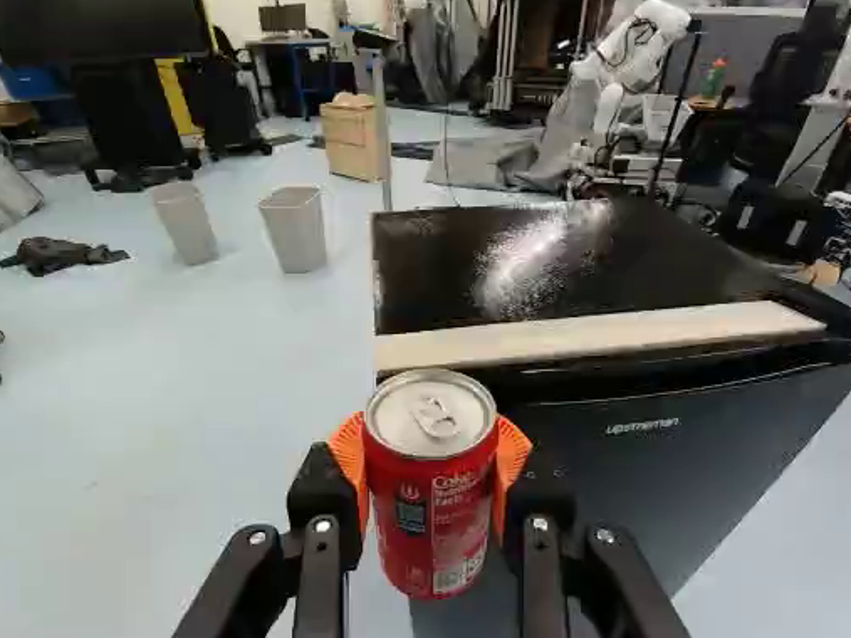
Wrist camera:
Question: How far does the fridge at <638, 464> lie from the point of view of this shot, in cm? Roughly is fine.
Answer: 41 cm

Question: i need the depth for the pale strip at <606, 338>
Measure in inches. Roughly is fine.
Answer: 15 in

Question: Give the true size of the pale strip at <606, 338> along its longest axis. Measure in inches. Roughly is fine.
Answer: 17 in

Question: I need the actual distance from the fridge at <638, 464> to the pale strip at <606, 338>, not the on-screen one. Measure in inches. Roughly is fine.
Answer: 6 in

